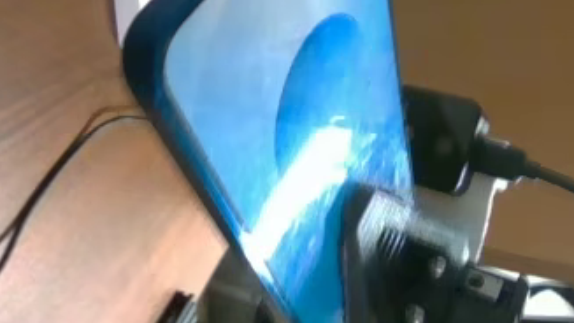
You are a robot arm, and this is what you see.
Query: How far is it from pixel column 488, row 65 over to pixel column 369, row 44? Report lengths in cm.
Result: 72.5 cm
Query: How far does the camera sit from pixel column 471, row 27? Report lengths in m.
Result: 0.795 m
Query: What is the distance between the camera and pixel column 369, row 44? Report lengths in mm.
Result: 145 mm
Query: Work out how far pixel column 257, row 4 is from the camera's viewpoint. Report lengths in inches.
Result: 4.1 in
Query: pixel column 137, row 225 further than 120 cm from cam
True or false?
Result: False
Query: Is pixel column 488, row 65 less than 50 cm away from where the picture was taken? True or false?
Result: False
